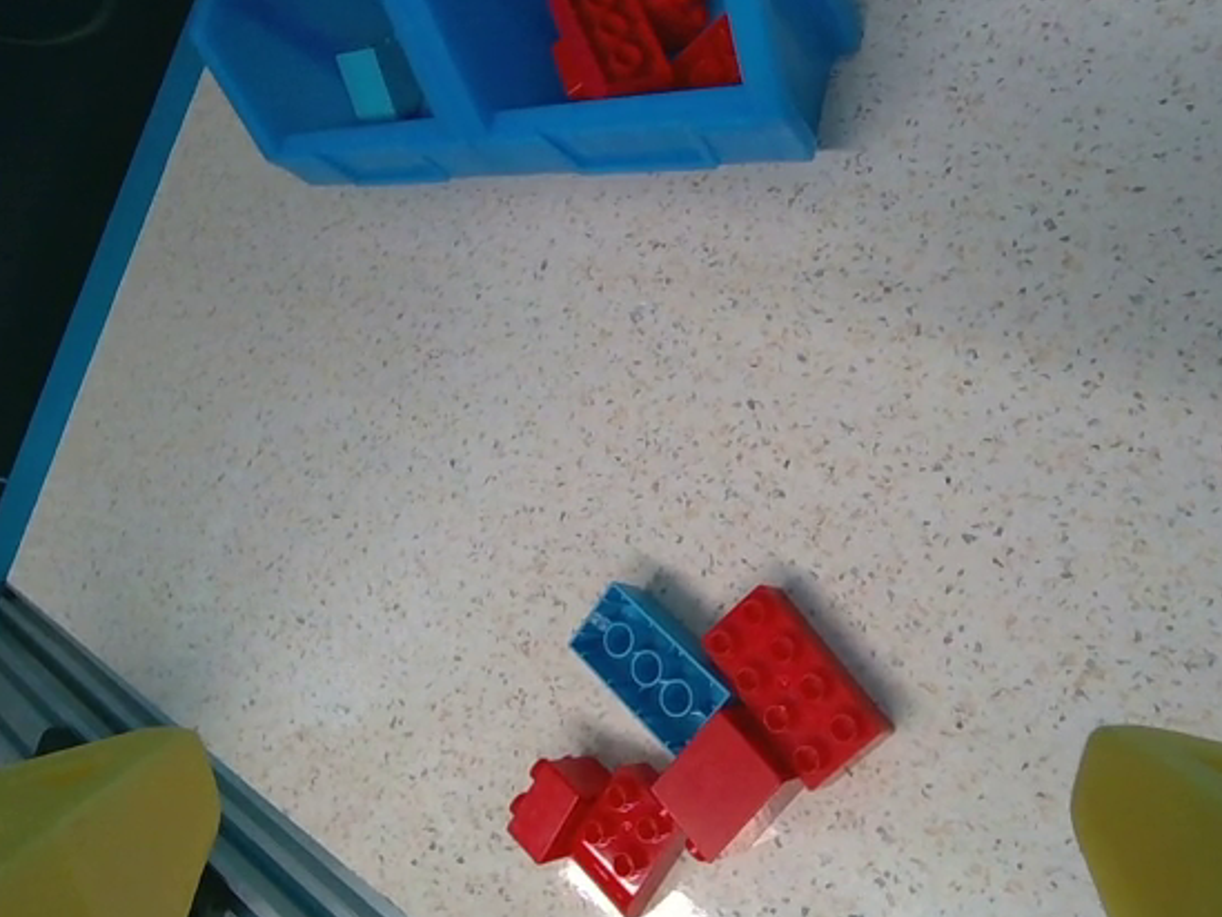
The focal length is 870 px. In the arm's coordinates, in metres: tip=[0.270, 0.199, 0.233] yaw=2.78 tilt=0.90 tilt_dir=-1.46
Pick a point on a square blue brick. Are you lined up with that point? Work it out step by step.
Square blue brick: at (633, 644)
Going straight down, the gripper lands at: (992, 737)
Gap right in the picture ≈ -0.118 m
Gap up in the picture ≈ 0.035 m
Picture right, in the arm's axes = (cos(yaw), sin(yaw)) = (cos(2.78), sin(2.78)) = (-0.935, 0.354)
Picture up, in the arm's axes = (-sin(yaw), cos(yaw)) = (-0.354, -0.935)
Move = gap right × picture right + gap up × picture up = -0.118 × (-0.935, 0.354) + 0.035 × (-0.354, -0.935) = (0.098, -0.074) m
Goal = tip + move = (0.270, 0.199) + (0.098, -0.074) = (0.368, 0.125) m
Distance to move = √(0.098² + (-0.074)²) = 0.123 m
Lined up (within 0.02 m)? 0.123 ≥ 0.02, so no
